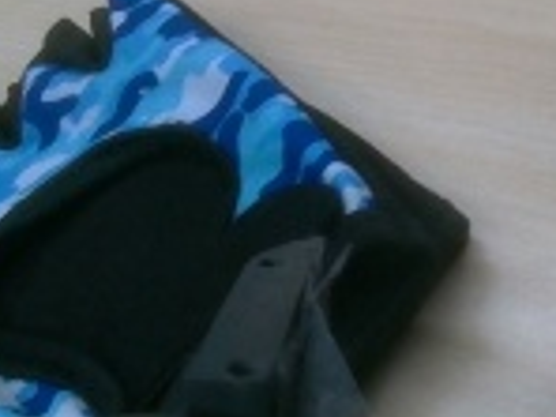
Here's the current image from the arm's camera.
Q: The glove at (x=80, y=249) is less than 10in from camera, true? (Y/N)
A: Y
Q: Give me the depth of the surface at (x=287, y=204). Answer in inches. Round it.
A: 6
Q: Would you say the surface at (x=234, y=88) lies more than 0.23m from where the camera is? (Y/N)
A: N
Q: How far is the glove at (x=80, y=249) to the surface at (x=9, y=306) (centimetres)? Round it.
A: 2
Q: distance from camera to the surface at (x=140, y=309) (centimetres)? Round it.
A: 16
